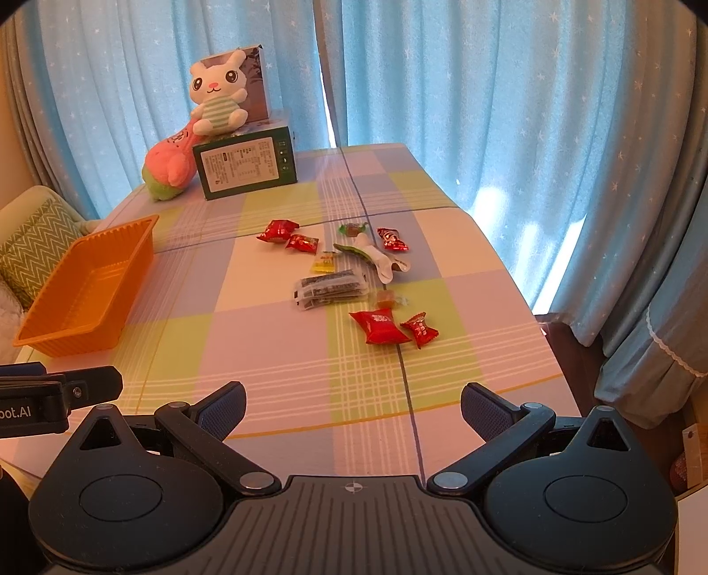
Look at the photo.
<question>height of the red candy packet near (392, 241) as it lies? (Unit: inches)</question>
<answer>0.6 inches</answer>
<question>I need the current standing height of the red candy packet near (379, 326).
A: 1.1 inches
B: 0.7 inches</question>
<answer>A: 1.1 inches</answer>
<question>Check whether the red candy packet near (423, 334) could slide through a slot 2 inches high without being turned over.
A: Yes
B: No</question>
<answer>A: Yes</answer>
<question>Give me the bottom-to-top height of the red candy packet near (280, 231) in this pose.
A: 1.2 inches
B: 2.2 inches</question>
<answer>A: 1.2 inches</answer>
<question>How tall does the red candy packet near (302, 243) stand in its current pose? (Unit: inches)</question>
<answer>0.7 inches</answer>
